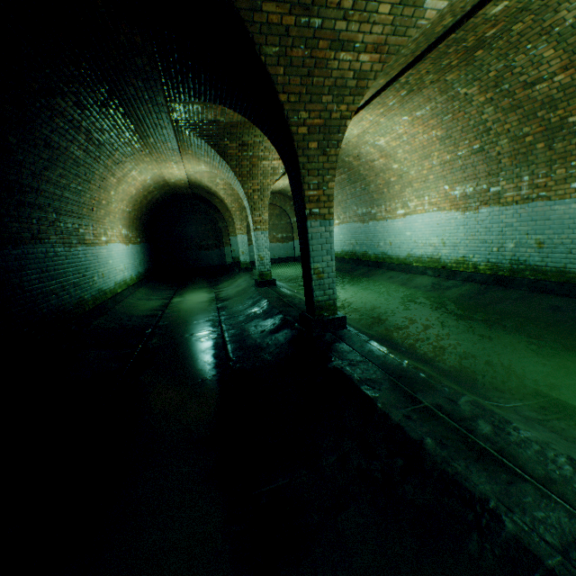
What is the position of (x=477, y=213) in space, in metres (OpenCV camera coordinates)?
(4.68, -1.83, 7.11)

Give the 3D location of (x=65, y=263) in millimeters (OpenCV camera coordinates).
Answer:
(-4928, -548, 6371)

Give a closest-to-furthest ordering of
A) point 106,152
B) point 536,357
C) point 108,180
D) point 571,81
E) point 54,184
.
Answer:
point 536,357 < point 571,81 < point 54,184 < point 106,152 < point 108,180

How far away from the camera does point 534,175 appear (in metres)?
5.77

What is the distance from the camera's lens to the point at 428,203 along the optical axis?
854 cm

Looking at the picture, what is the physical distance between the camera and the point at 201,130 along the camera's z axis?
22.8ft

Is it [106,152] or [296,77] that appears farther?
[106,152]

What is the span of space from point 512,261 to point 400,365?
505cm

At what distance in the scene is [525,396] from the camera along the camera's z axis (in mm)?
3154

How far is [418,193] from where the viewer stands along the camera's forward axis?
28.9ft

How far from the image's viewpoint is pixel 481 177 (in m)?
6.82

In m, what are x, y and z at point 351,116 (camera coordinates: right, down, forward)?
(0.90, -2.43, 4.08)

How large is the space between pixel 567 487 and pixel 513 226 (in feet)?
20.4

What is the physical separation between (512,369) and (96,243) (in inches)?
392

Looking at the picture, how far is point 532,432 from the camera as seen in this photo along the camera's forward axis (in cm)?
223

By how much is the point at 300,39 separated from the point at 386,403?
406 cm

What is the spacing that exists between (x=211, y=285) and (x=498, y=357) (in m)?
12.0

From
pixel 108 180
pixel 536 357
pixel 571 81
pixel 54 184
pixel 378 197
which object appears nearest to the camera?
pixel 536 357

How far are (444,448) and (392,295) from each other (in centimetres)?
674

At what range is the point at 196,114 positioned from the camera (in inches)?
247

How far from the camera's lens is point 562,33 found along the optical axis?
4.18m

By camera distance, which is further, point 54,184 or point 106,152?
point 106,152
